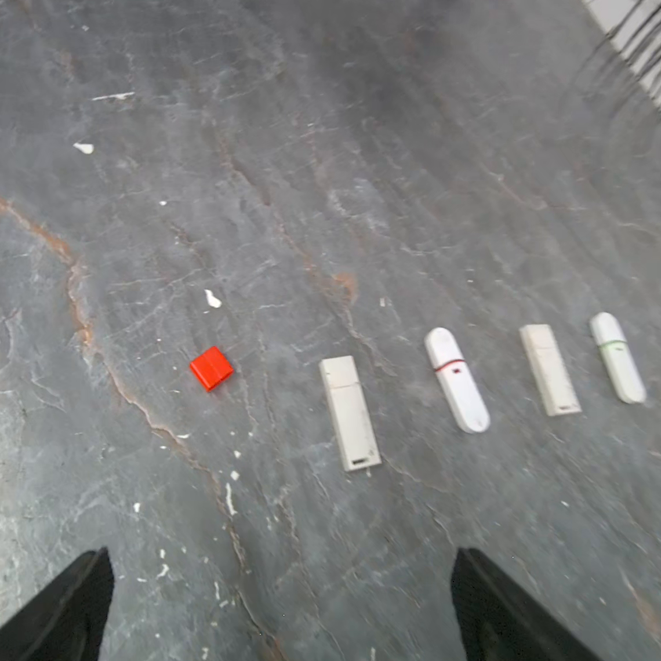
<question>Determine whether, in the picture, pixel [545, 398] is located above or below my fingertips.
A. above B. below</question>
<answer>A</answer>
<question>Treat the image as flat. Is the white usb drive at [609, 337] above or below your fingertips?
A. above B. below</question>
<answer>A</answer>
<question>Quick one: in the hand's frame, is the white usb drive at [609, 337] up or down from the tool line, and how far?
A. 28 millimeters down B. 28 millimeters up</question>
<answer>A</answer>
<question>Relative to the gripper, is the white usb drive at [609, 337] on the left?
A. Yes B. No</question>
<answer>B</answer>
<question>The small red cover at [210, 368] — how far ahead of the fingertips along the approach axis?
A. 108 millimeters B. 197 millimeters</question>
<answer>A</answer>
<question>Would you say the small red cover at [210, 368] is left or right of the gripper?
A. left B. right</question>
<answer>A</answer>
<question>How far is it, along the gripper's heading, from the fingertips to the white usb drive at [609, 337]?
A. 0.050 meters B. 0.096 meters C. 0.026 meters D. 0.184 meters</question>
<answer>D</answer>
